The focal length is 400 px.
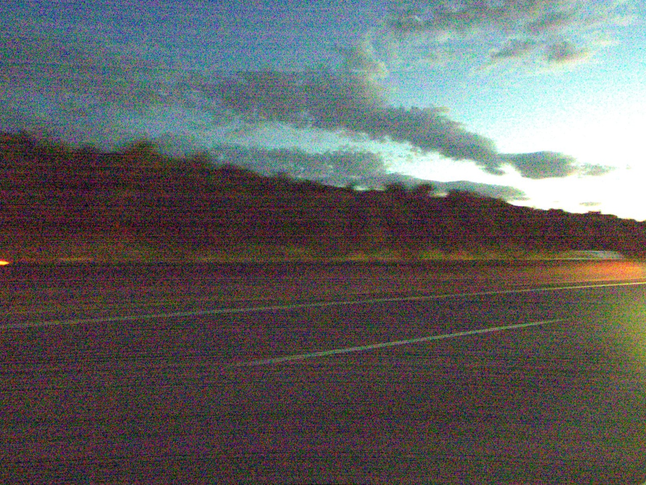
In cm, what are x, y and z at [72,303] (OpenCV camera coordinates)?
(-499, 117, 795)

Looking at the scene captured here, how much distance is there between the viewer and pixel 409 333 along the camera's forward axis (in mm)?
6602

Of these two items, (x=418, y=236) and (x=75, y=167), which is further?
(x=418, y=236)

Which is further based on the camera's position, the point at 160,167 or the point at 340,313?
the point at 160,167

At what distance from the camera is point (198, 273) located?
940 cm

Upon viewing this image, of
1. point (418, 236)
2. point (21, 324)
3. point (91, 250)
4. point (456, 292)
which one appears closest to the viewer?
point (21, 324)

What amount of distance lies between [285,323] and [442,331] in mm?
2779

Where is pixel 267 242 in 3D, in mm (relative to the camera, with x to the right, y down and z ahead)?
(-5084, 3, 36689)

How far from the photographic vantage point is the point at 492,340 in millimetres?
6274

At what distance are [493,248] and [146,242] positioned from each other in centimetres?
4181

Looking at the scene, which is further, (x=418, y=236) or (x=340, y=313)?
(x=418, y=236)

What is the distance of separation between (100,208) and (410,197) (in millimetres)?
35297

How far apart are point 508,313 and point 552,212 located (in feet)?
256

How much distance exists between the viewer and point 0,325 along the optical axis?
6.55 metres

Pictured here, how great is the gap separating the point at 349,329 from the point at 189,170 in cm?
3290

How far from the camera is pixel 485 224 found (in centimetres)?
5373

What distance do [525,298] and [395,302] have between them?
168 inches

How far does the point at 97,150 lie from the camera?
45534 millimetres

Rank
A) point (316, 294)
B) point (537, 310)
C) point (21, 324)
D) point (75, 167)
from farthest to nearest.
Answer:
point (75, 167), point (316, 294), point (537, 310), point (21, 324)

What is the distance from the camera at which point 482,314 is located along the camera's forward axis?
858cm

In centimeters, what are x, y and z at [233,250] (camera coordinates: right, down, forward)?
(-754, 65, 3381)

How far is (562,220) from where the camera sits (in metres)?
65.7

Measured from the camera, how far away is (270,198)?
128 ft
